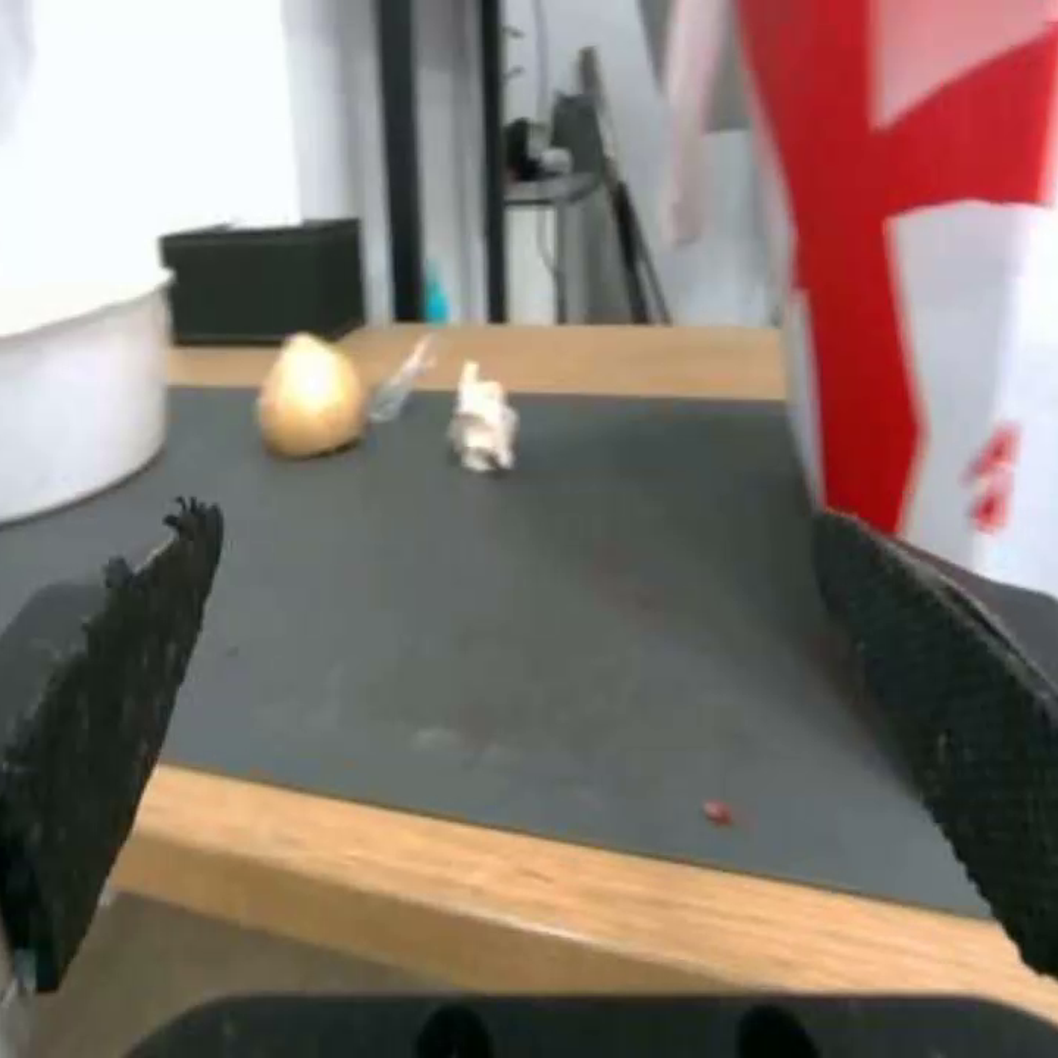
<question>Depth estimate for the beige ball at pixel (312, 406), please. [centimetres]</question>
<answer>48.5 centimetres.</answer>
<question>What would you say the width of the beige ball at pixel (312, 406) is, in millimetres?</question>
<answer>72 millimetres.</answer>
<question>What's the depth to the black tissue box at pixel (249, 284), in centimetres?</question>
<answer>82.9 centimetres.</answer>
